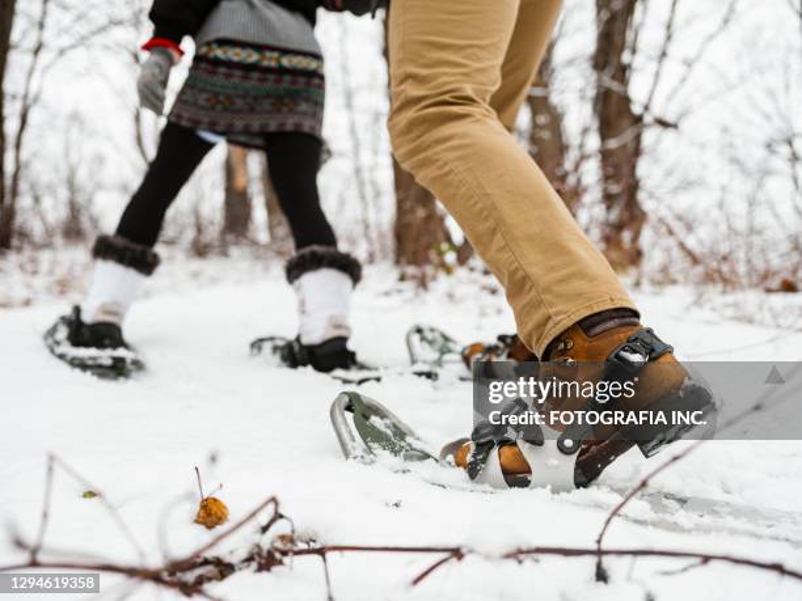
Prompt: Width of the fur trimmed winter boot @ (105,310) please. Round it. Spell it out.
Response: Eleven centimetres.

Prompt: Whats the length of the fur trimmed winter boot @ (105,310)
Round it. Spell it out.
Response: Thirty centimetres.

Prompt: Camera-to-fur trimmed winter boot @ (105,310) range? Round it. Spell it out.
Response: One hundred sixty-three centimetres.

